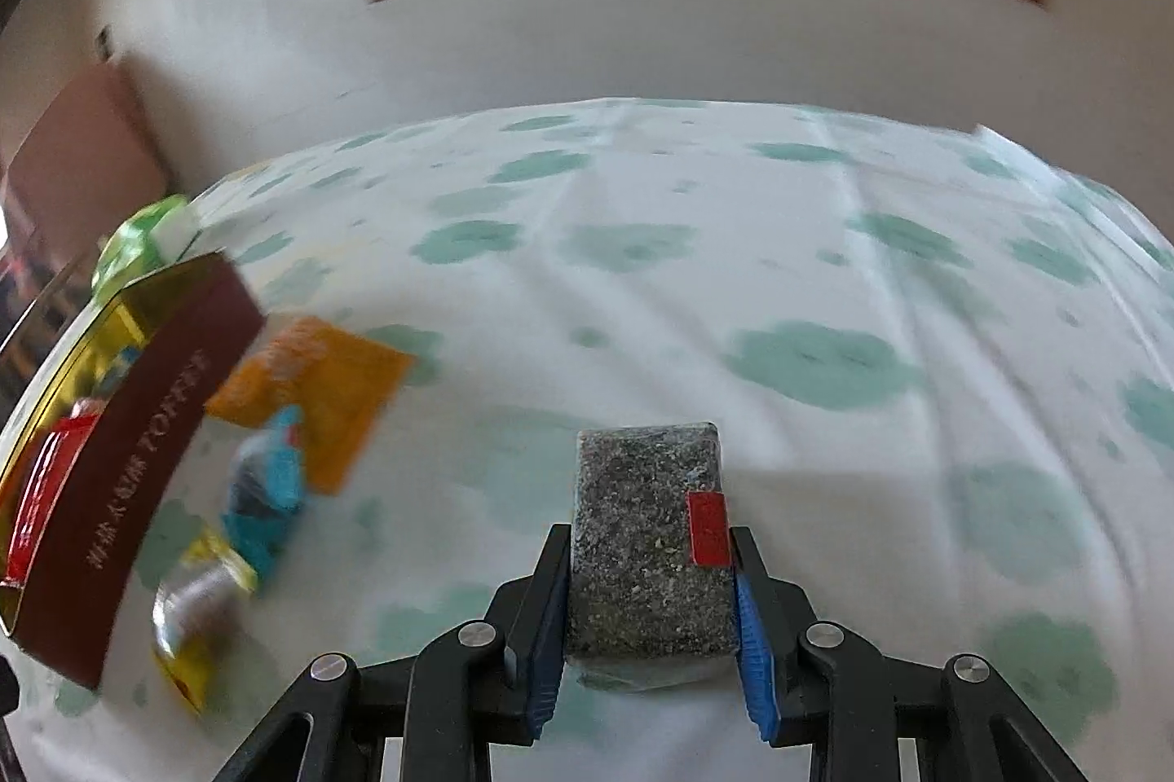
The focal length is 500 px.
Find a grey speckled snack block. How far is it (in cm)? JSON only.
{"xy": [646, 551], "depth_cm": 10.4}
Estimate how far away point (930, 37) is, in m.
0.69
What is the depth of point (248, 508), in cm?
12.4
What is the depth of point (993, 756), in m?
0.04
